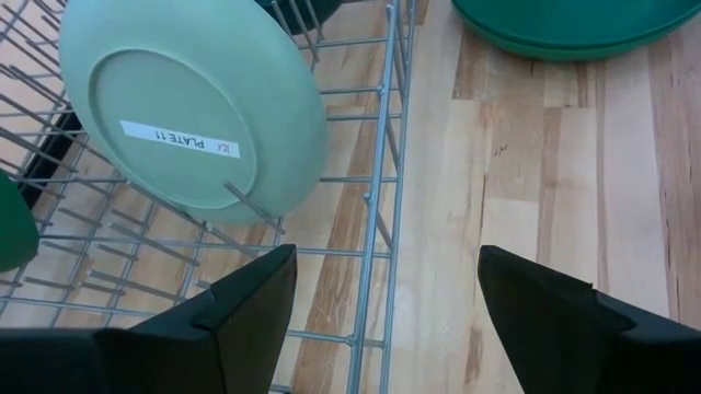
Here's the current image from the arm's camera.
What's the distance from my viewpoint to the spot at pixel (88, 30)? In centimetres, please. approximately 20.5 centimetres
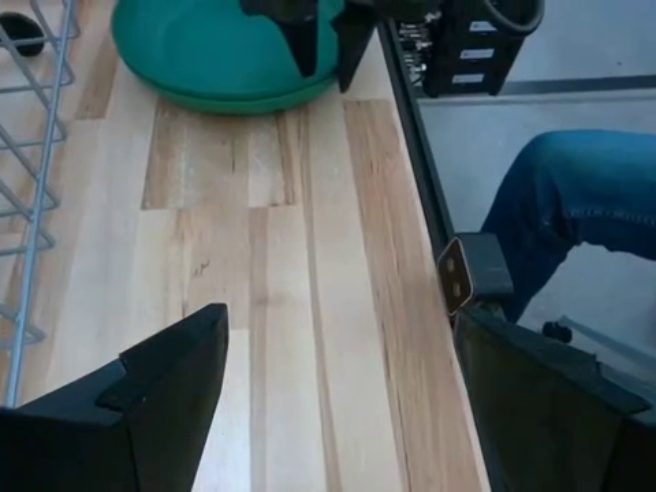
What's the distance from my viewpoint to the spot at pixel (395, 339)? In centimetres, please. approximately 30.5 centimetres
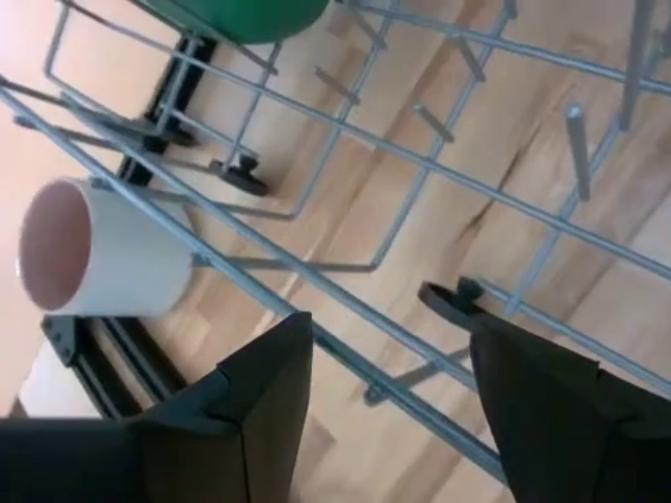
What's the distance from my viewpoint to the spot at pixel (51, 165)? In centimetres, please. approximately 50.7 centimetres
